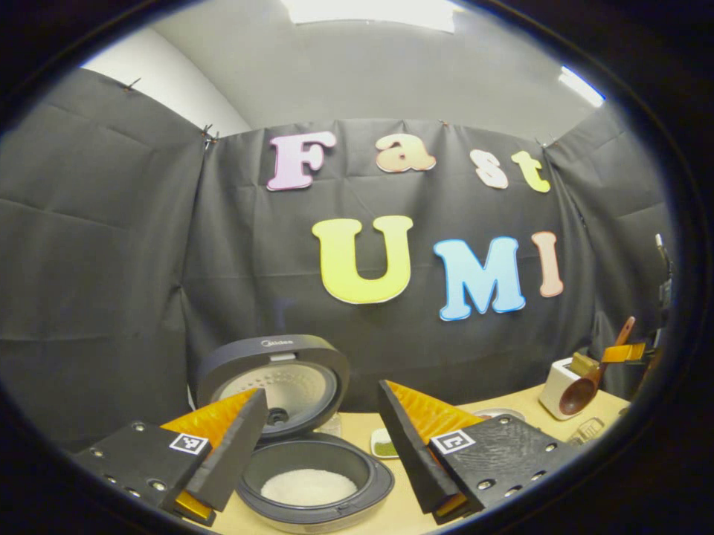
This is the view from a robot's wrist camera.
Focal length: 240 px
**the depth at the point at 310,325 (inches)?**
29.2 inches

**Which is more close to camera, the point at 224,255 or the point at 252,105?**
the point at 224,255

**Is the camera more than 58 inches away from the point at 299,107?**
yes

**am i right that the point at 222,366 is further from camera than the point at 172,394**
no

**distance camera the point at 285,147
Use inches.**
36.8 inches

